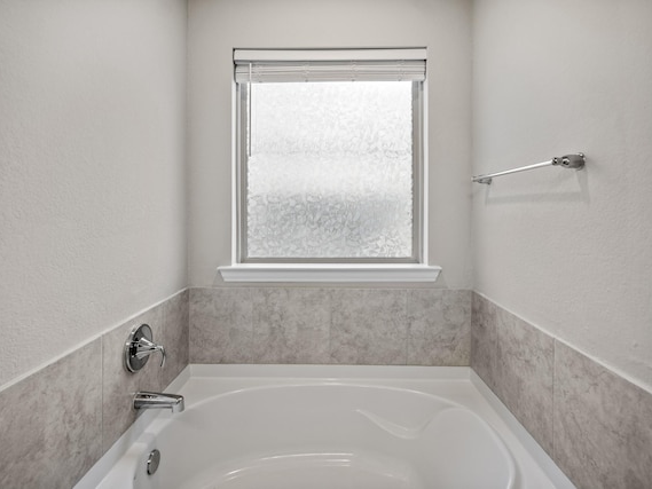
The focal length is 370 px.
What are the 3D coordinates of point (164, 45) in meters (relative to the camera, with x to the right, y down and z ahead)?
(-0.64, -0.79, 1.47)

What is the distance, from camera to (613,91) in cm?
81

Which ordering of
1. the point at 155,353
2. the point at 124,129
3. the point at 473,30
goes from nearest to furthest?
the point at 124,129 < the point at 155,353 < the point at 473,30

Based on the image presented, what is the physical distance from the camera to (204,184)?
1.74 m

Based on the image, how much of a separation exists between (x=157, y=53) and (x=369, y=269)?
1.22m

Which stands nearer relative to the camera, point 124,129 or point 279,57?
point 124,129

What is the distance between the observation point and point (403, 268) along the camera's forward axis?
1693mm

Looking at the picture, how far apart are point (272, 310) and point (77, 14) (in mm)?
1244

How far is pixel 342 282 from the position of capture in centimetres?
173

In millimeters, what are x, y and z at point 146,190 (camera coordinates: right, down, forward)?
(-630, -189, 1308)

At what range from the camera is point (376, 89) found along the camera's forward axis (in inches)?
72.7

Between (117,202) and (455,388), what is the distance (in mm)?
1530

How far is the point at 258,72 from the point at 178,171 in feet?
2.01

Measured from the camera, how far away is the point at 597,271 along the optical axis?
0.86 metres

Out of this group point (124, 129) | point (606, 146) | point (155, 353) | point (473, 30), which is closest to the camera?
point (606, 146)

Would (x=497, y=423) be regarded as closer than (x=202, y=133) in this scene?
Yes

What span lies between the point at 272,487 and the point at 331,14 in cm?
206

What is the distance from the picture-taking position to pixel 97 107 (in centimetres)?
102

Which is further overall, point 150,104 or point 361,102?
point 361,102

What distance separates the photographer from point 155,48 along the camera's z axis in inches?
54.6

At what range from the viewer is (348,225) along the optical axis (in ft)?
6.09

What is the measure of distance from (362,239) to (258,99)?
0.88 metres

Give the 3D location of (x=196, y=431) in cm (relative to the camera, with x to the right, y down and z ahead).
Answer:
(-52, 74, 148)
